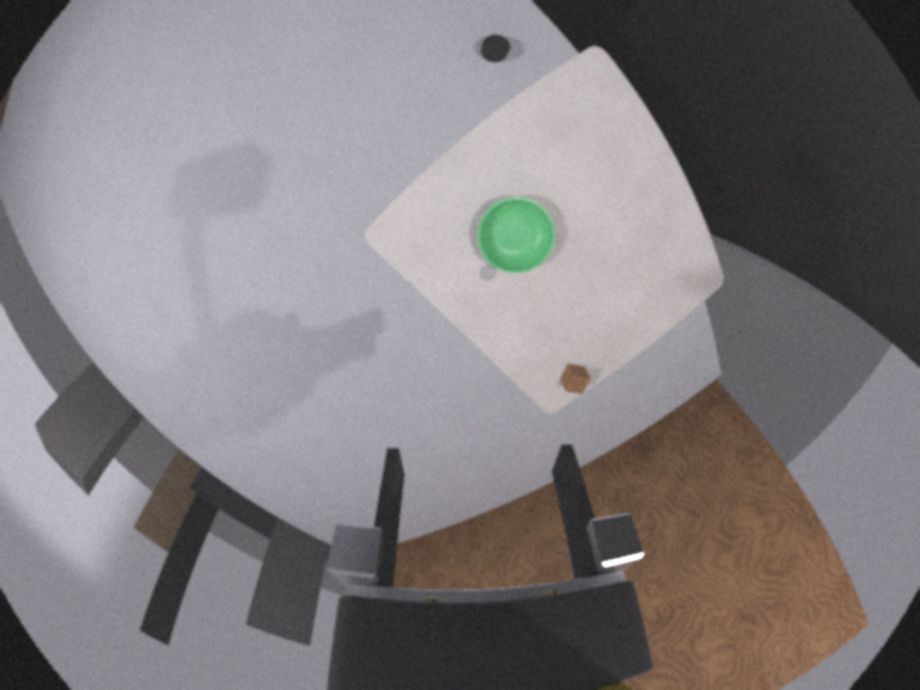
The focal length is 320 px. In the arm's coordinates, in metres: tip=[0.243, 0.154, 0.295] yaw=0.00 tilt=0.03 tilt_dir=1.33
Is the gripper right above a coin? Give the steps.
Coin: at (488, 273)
Where the gripper would land: (461, 262)
Offset right in the image: about 0.030 m
Offset up in the image: about -0.012 m
Image right, in the arm's axes = (cos(yaw), sin(yaw)) = (cos(0.00), sin(0.00)) = (1.000, 0.000)
Image up, in the arm's axes = (-sin(yaw), cos(yaw)) = (0.000, 1.000)
Move = offset right * image right + offset up * image up = 0.030 * (1.000, 0.000) + (-0.012) * (0.000, 1.000) = (0.030, -0.012) m
New position = tip + move = (0.243, 0.154) + (0.030, -0.012) = (0.273, 0.142) m
Length of the move = sqrt(0.030^2 + (-0.012)^2) = 0.032 m
Lined up (within 0.02 m)? 0.032 >= 0.02, so no
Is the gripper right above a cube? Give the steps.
Cube: at (575, 378)
Where the gripper would land: (461, 262)
Offset right in the image: about 0.153 m
Offset up in the image: about -0.145 m
Image right, in the arm's axes = (cos(yaw), sin(yaw)) = (cos(0.00), sin(0.00)) = (1.000, 0.000)
Image up, in the arm's axes = (-sin(yaw), cos(yaw)) = (0.000, 1.000)
Move = offset right * image right + offset up * image up = 0.153 * (1.000, 0.000) + (-0.145) * (0.000, 1.000) = (0.153, -0.145) m
New position = tip + move = (0.243, 0.154) + (0.153, -0.145) = (0.396, 0.009) m
Length of the move = sqrt(0.153^2 + (-0.145)^2) = 0.211 m
Lined up (within 0.02 m)? 0.211 >= 0.02, so no
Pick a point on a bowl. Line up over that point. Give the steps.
Bowl: at (516, 235)
Where the gripper would land: (461, 262)
Offset right in the image: about 0.060 m
Offset up in the image: about 0.034 m
Image right, in the arm's axes = (cos(yaw), sin(yaw)) = (cos(0.00), sin(0.00)) = (1.000, 0.000)
Image up, in the arm's axes = (-sin(yaw), cos(yaw)) = (0.000, 1.000)
Move = offset right * image right + offset up * image up = 0.060 * (1.000, 0.000) + 0.034 * (0.000, 1.000) = (0.060, 0.034) m
New position = tip + move = (0.243, 0.154) + (0.060, 0.034) = (0.303, 0.188) m
Length of the move = sqrt(0.060^2 + 0.034^2) = 0.069 m
Lined up to begin with (within 0.02 m)? 0.069 >= 0.02, so no
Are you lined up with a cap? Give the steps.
Cap: at (495, 48)
Where the gripper would land: (461, 262)
Offset right in the image: about 0.030 m
Offset up in the image: about 0.238 m
Image right, in the arm's axes = (cos(yaw), sin(yaw)) = (cos(0.00), sin(0.00)) = (1.000, 0.000)
Image up, in the arm's axes = (-sin(yaw), cos(yaw)) = (0.000, 1.000)
Move = offset right * image right + offset up * image up = 0.030 * (1.000, 0.000) + 0.238 * (0.000, 1.000) = (0.030, 0.238) m
New position = tip + move = (0.243, 0.154) + (0.030, 0.238) = (0.273, 0.392) m
Length of the move = sqrt(0.030^2 + 0.238^2) = 0.240 m
Lined up (within 0.02 m)? 0.240 >= 0.02, so no
